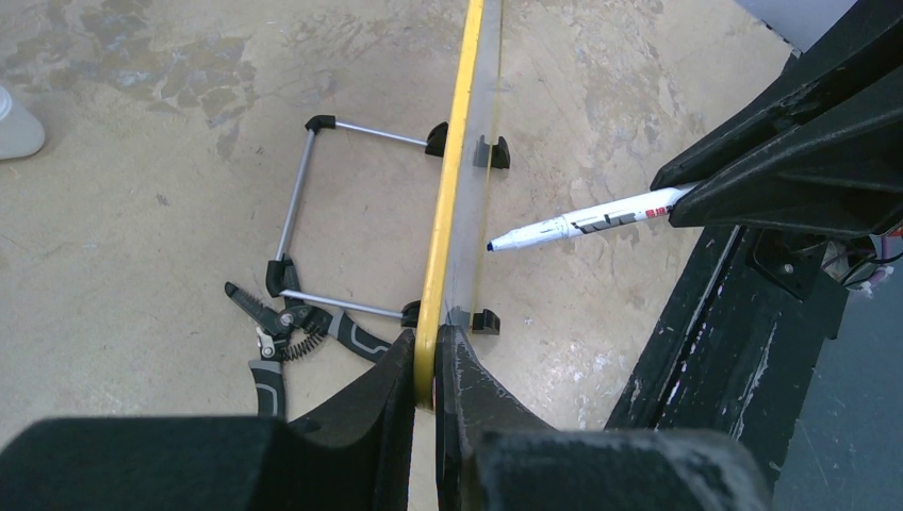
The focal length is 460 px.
[request] What lateral offset do the fingertips have to make up to be aligned with the marker near <631, 210>? Report lengths in centimeters. Reply in plain English.
[reply] The left/right displacement of the marker near <631, 210> relative to the tool tip is 7.4 centimetres to the right.
[request] How far does the arm still need to advance before the fingertips are even with the marker near <631, 210>? Report lengths in centimeters. Reply in plain English.
[reply] Depth-wise, along the approach, the marker near <631, 210> lies in front of the fingers by 4.9 centimetres.
